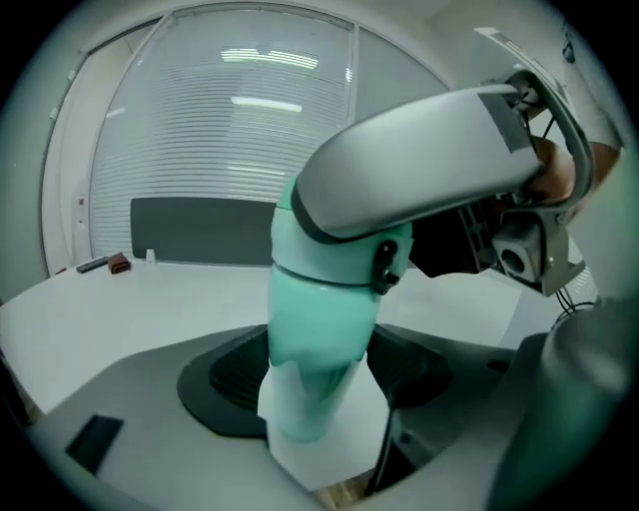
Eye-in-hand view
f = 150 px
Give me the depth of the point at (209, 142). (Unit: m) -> Close to 0.424 meters.
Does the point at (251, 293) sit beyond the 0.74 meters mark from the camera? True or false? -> False
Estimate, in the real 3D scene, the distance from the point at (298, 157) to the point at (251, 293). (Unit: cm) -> Somewhere around 53.2 centimeters.
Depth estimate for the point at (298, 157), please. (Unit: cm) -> That's 54.5 centimeters.
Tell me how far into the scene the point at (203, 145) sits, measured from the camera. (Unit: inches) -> Depth: 16.5 inches.
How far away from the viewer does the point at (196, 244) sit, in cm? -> I'd estimate 47.6 centimeters.
